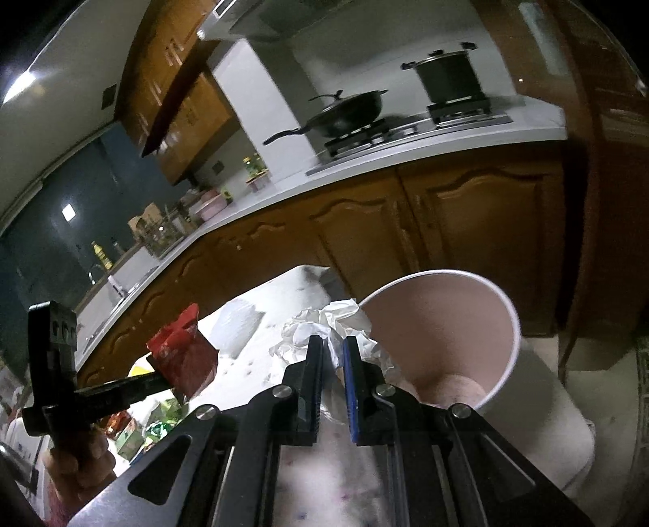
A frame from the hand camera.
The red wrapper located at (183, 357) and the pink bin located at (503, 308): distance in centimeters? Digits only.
29.9

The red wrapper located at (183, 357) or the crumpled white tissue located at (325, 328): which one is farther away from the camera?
red wrapper

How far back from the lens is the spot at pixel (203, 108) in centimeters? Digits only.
104.4

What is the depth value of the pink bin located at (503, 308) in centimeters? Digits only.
20.9

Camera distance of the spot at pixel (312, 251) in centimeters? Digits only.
102.1

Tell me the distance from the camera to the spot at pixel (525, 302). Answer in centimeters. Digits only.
63.3

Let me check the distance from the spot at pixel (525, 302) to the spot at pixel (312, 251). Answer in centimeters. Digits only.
83.5

